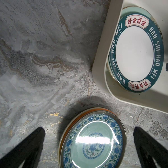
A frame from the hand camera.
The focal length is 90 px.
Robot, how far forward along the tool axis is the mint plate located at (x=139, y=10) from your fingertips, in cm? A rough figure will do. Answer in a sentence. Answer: The axial distance from the jaws to the mint plate located at (x=139, y=10) is 22 cm.
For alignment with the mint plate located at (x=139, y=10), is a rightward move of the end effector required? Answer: Yes.
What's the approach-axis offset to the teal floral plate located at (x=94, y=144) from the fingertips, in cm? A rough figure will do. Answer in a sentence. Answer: The forward distance from the fingertips along the tool axis to the teal floral plate located at (x=94, y=144) is 6 cm.
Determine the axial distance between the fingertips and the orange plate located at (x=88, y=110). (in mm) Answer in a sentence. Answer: The orange plate located at (x=88, y=110) lies ahead of the gripper tips, along the gripper axis, by 90 mm.
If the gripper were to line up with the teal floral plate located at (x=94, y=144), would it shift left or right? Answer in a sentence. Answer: The teal floral plate located at (x=94, y=144) lies to the gripper's right.
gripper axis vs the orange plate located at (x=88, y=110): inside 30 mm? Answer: No.
